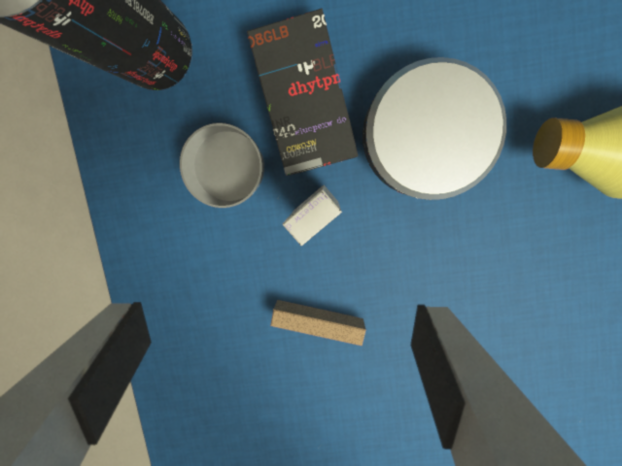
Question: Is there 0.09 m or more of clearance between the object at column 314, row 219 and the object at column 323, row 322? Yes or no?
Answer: No.

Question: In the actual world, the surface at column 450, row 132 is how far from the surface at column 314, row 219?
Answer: 0.10 m.

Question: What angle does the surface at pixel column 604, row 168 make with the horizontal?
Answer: 51 degrees.

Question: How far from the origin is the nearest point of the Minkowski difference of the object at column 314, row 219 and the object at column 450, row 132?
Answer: 0.03 m.

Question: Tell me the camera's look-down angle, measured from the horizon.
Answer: 80 degrees.

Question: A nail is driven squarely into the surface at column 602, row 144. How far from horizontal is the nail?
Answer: 62 degrees.

